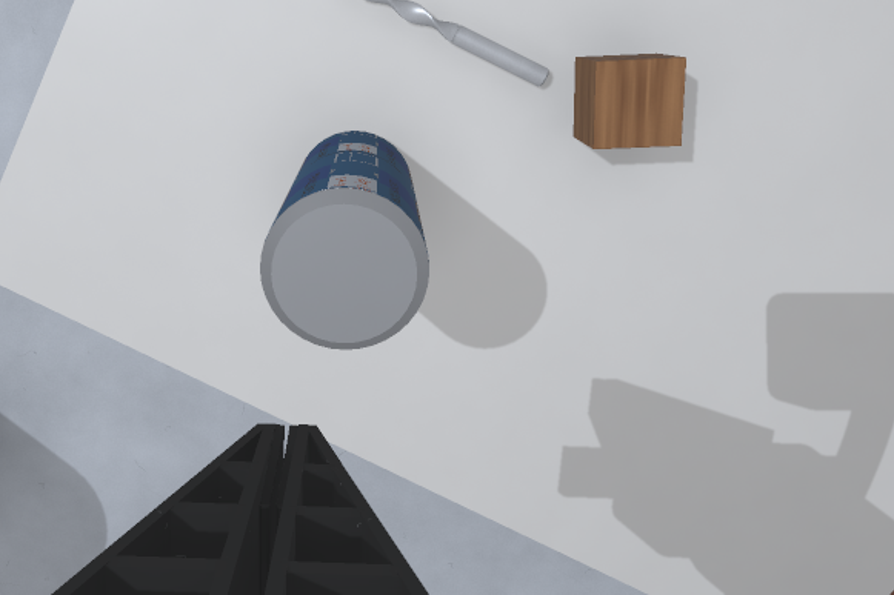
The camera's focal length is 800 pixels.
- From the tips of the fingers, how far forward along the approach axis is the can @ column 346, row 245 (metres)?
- Approx. 0.109 metres
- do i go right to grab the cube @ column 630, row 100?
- Yes
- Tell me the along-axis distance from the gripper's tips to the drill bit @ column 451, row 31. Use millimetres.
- Approx. 236 millimetres
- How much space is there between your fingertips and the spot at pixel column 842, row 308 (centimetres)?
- Approx. 34.7 centimetres
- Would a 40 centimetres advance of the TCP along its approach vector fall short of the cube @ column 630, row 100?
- No
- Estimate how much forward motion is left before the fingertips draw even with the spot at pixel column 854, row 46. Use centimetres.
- Approx. 23.9 centimetres
